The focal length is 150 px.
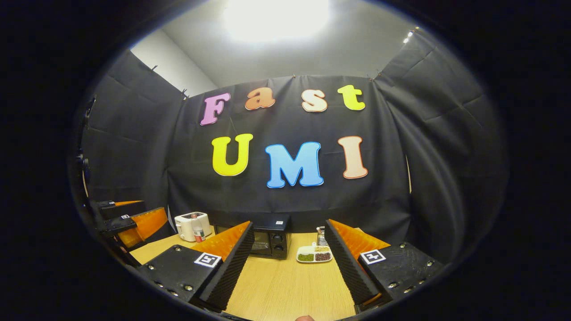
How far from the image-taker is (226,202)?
815 millimetres

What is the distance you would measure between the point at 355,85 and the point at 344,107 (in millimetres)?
346

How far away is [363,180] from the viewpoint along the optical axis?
77.2 centimetres

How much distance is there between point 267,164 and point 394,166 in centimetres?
83.2

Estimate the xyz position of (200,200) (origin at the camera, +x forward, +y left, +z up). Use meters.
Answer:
(0.827, 0.595, -0.288)

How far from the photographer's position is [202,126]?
3.065ft

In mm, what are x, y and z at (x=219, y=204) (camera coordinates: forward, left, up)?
(814, 439, -302)

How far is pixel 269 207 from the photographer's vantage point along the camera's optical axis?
0.79 meters

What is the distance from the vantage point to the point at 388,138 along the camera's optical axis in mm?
791

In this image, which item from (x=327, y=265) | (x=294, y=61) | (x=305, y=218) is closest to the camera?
(x=327, y=265)

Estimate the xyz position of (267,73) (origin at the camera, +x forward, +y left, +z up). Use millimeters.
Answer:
(2191, 365, 1958)

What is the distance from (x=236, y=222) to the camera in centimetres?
55.6

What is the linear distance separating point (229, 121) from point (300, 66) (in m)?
2.06

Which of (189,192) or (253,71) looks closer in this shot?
(189,192)

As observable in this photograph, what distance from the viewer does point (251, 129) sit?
0.89 meters

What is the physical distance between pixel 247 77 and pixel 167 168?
8.050 ft

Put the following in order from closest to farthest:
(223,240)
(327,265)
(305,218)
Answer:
(223,240) → (327,265) → (305,218)

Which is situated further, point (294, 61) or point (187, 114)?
point (294, 61)

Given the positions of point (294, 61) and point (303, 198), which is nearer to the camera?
point (303, 198)

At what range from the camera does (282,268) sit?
0.41 m

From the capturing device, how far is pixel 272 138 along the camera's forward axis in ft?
2.85

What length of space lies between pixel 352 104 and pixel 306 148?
0.54 m

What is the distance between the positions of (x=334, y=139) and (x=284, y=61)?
215.1 cm
